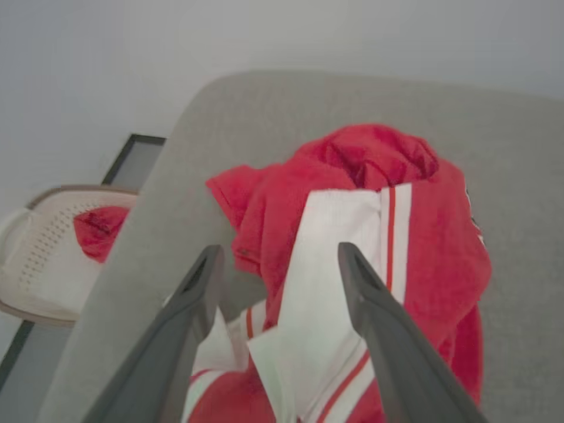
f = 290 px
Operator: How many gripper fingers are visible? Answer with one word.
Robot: Two
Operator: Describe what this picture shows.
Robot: A dark two-fingered gripper is over a crumpled red and white piece of clothing or cloth on a grey surface, with a pale basket holding something red off to the left.
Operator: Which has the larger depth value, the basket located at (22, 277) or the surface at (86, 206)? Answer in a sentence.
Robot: For the basket located at (22, 277) versus the surface at (86, 206), the deeper object is the surface at (86, 206).
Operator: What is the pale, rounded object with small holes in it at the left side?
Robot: It is a basket.
